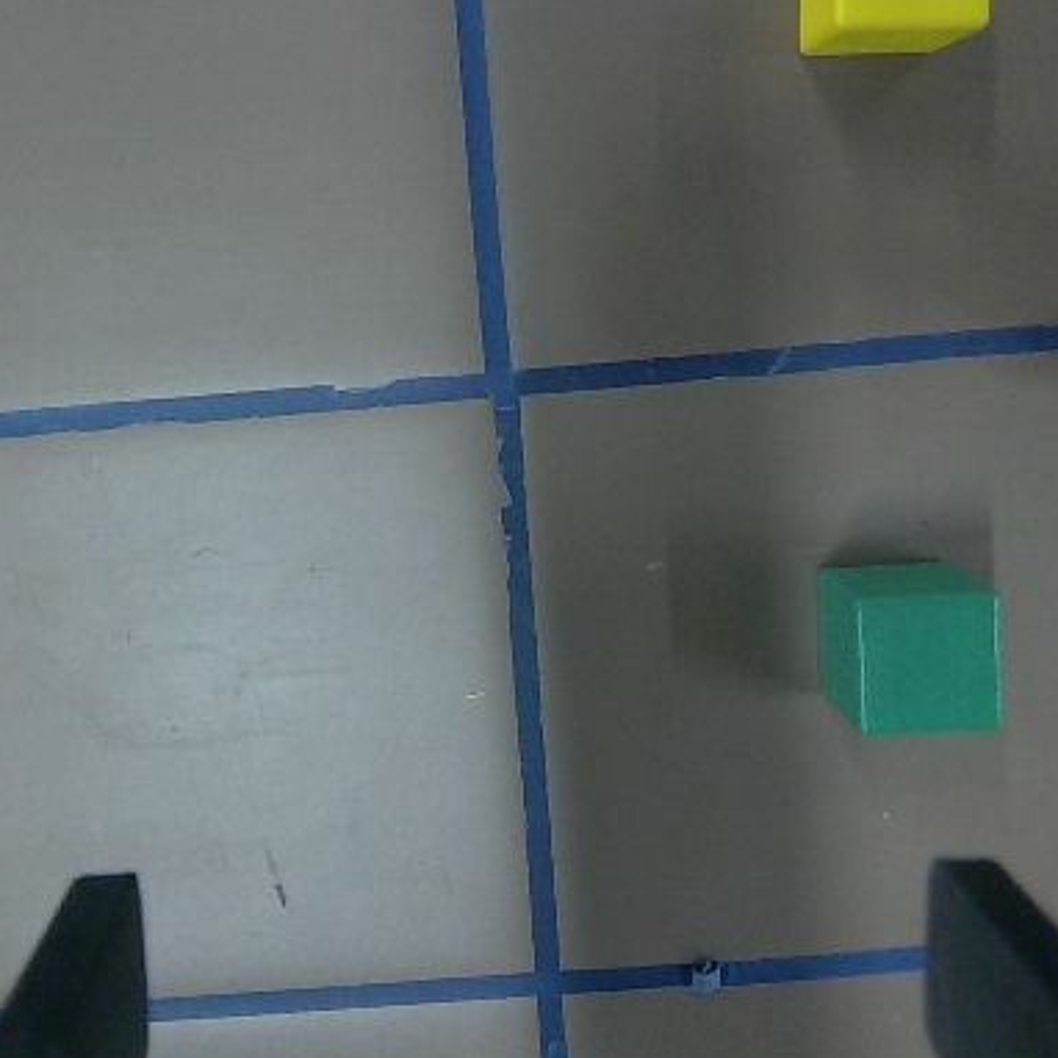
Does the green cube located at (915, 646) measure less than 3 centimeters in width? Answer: No.
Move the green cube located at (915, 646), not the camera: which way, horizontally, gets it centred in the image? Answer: Left.
